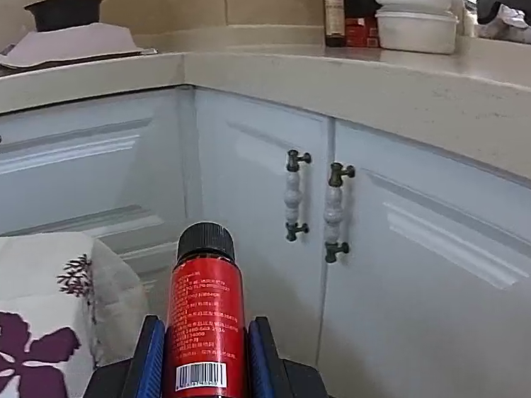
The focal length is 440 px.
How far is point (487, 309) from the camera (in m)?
0.315
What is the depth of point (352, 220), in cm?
47.1
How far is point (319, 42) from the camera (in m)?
0.928
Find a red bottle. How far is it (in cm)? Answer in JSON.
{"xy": [204, 365], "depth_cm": 10.5}
